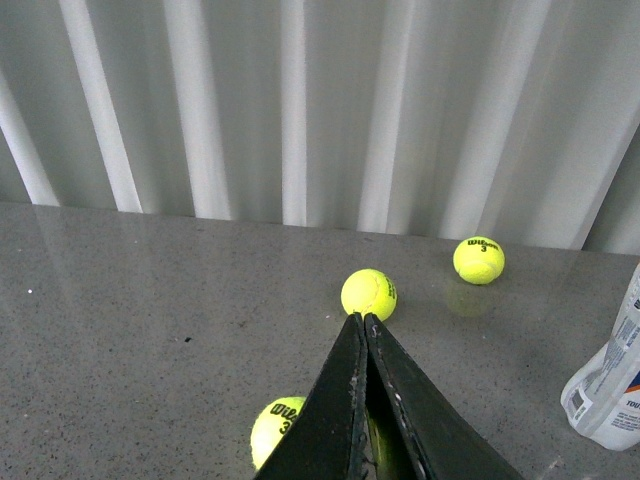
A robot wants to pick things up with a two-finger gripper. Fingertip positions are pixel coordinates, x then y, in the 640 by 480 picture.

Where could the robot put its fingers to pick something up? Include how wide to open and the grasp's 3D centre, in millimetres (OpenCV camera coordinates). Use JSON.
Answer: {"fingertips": [[446, 256], [511, 269]], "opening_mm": 90, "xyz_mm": [226, 24, 566]}

